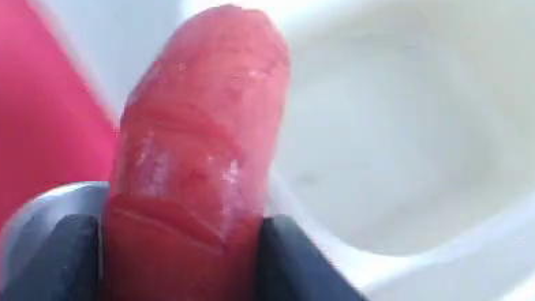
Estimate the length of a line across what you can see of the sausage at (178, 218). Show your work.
Actual size ≈ 2.4 cm
Edge pixels: (104, 213), (259, 225)
Size in the image = sqrt((259 - 104)^2 + (225 - 213)^2) = 155 px
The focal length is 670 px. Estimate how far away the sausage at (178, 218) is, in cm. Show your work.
Distance = focal length * actual size / size in the image = 670 * 2.4 / 155 = 10.4 cm
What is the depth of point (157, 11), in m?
0.470
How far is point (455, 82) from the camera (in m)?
0.473
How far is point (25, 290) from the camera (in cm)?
8.5
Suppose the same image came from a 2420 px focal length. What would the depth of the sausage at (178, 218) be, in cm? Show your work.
Distance = focal length * actual size / size in the image = 2420 * 2.4 / 155 = 37.5 cm
